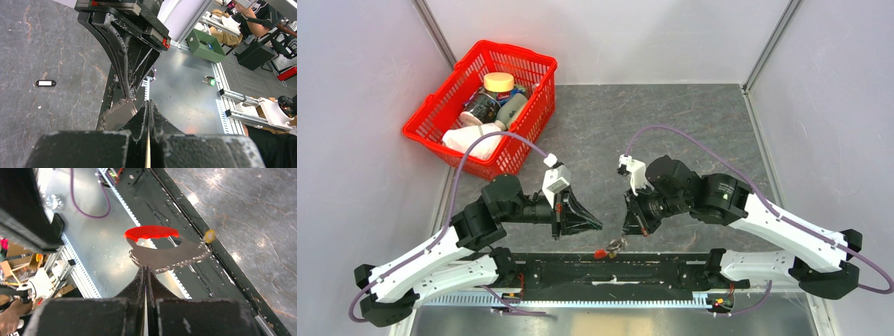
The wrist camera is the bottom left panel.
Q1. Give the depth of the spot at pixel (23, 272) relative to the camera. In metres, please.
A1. Approximately 2.566 metres

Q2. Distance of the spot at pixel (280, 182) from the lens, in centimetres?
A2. Approximately 26.2 centimetres

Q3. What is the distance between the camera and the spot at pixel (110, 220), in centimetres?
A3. Approximately 50.0 centimetres

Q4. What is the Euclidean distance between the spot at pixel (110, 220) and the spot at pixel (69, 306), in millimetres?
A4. Approximately 492 millimetres

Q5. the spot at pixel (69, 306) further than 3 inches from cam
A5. Nope

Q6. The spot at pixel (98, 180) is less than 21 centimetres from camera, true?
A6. Nope

